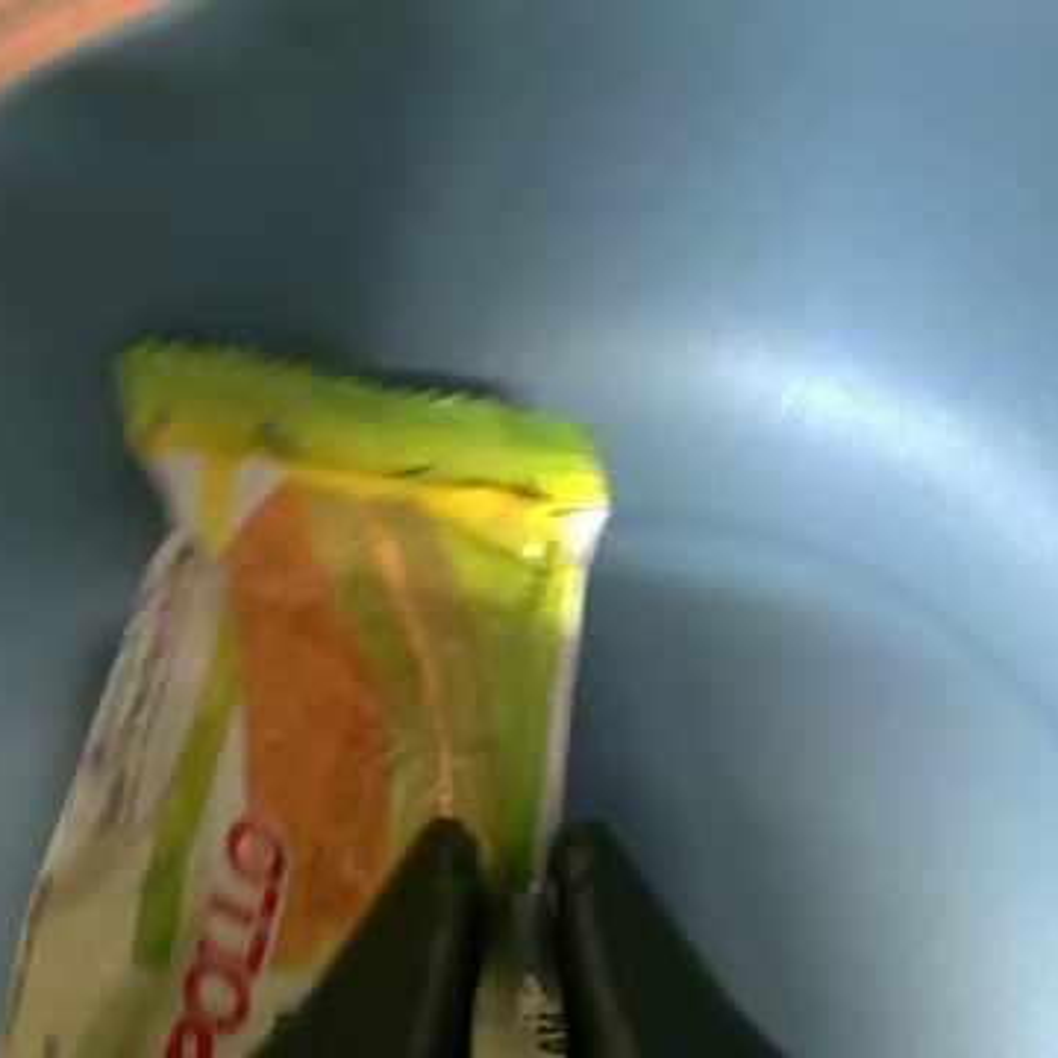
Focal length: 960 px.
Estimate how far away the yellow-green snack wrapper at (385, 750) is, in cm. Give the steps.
Real size ≈ 5.1 cm
Opposite edges: (105, 700), (559, 781)
Apparent size = √((559 − 105)² + (781 − 700)²) = 461 px
Depth = focal length × real size ÷ apparent size = 960 × 5.1 ÷ 461 = 10.6 cm
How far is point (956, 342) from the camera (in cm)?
9.7
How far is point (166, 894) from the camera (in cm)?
9.9
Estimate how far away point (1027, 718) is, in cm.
10.6
